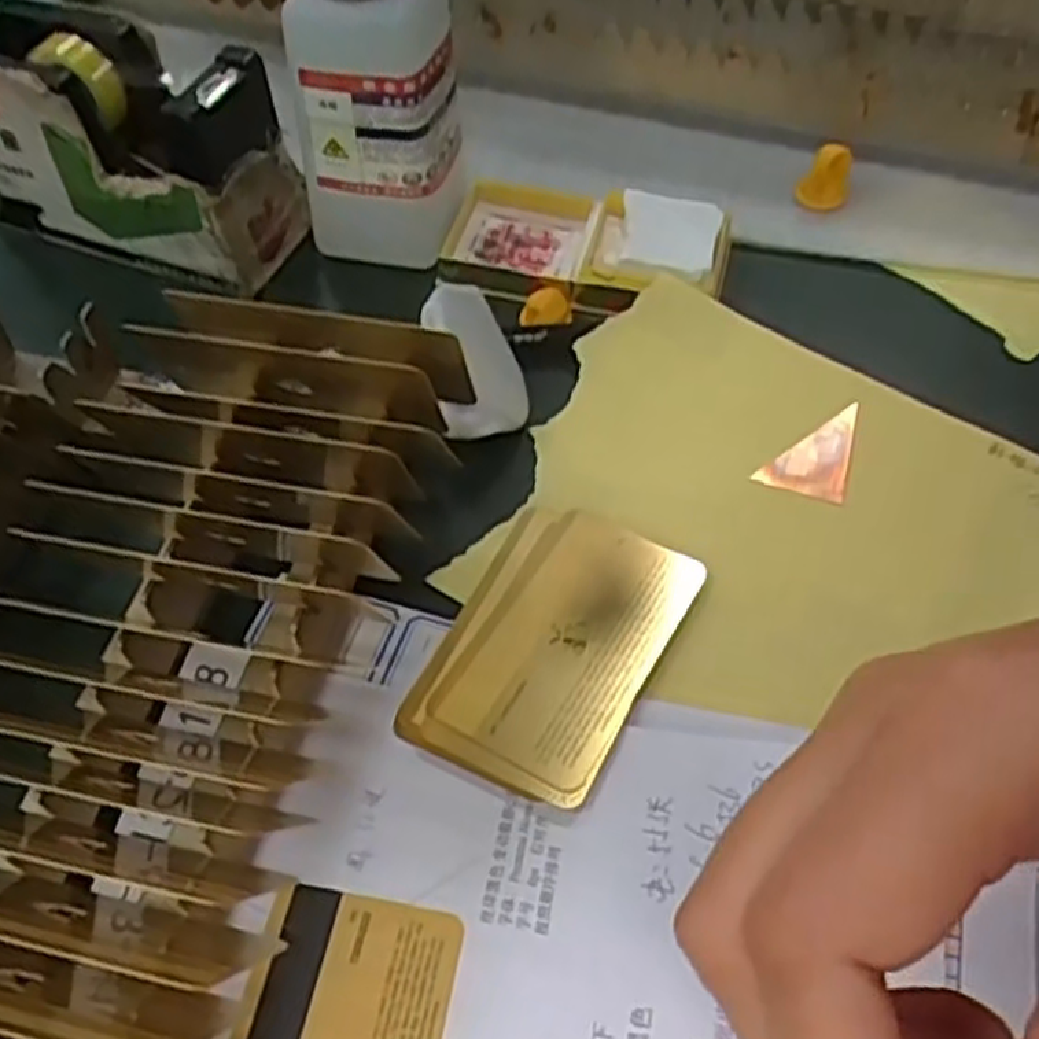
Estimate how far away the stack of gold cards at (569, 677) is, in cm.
30.5
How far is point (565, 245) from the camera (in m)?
0.399
